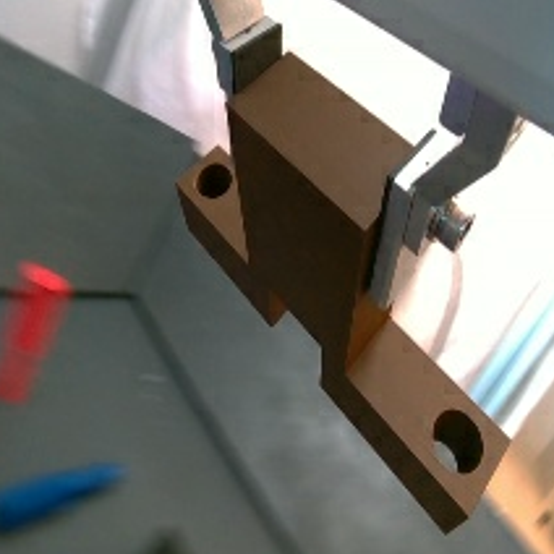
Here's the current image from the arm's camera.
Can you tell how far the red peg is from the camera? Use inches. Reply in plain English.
Roughly 13.6 inches.
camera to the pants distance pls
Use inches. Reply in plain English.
The camera can't see the pants from here.
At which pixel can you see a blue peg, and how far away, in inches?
(43, 503), 12.1 inches
